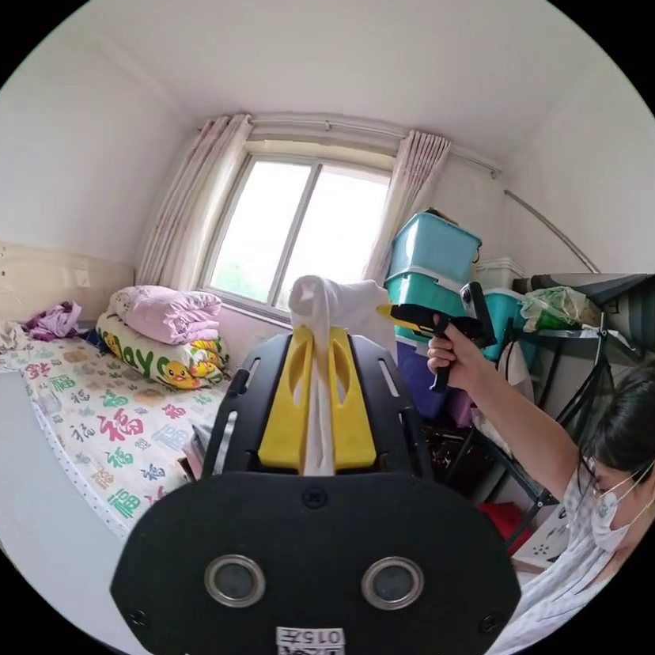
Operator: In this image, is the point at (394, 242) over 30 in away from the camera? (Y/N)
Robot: Y
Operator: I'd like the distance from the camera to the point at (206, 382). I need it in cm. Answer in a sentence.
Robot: Measured from the camera, the point at (206, 382) is 139 cm away.
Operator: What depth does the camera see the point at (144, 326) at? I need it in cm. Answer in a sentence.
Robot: The camera sees the point at (144, 326) at a depth of 110 cm.
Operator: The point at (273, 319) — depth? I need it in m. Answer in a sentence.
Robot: The camera sees the point at (273, 319) at a depth of 1.67 m.
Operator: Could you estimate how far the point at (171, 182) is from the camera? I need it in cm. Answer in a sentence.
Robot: In camera coordinates, the point at (171, 182) has a depth of 166 cm.
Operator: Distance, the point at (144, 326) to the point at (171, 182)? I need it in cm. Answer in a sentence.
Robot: The estimated distance from the point at (171, 182) to the point at (144, 326) is 168 cm.
